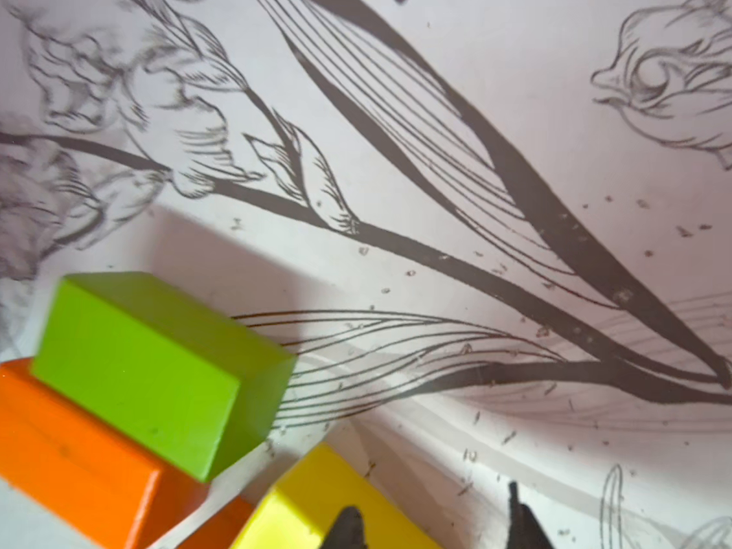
How far forward must the end effector still travel before its fingertips draw even with the orange block located at x=87, y=473? Reply in plain English.

The fingertips would draw even with the orange block located at x=87, y=473 after a forward move of 2 centimeters.

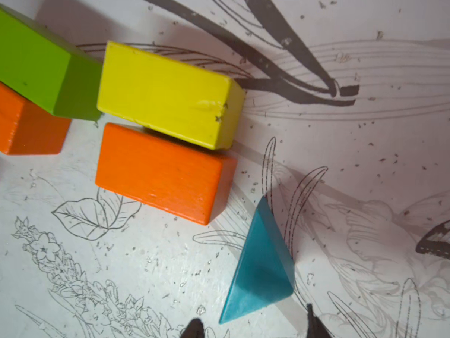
How far forward must the end effector still travel before its fingertips draw even with the yellow block located at x=184, y=100? Reply in plain English.

The fingertips would draw even with the yellow block located at x=184, y=100 after a forward move of 5 centimeters.

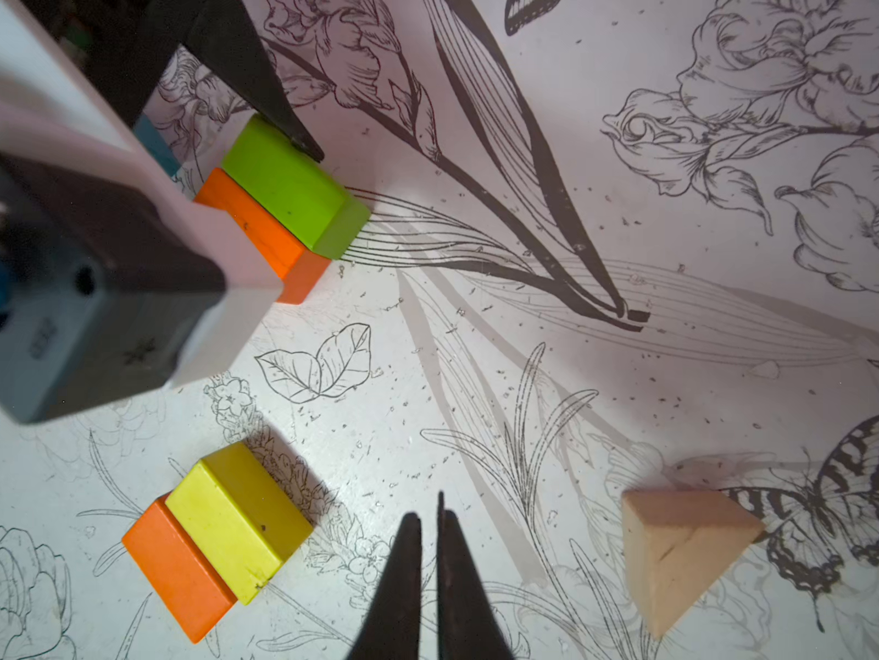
How far forward must the end effector still travel before its fingertips draw even with the green block located at x=310, y=202? Reply in plain English.

The fingertips would draw even with the green block located at x=310, y=202 after a forward move of 11 centimeters.

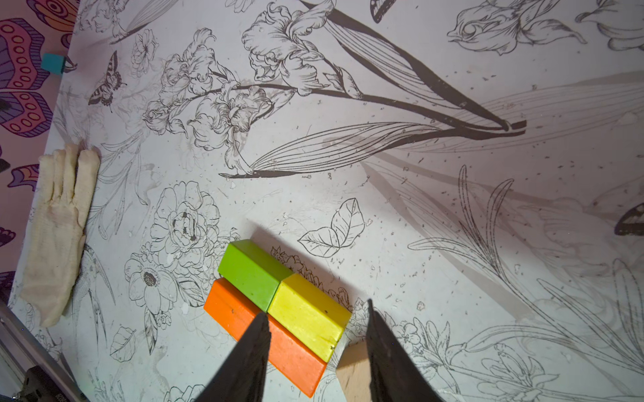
How far forward must the end effector still travel before its fingertips draw even with the yellow brick located at x=303, y=307? Reply in plain English.

The fingertips would draw even with the yellow brick located at x=303, y=307 after a forward move of 6 centimeters.

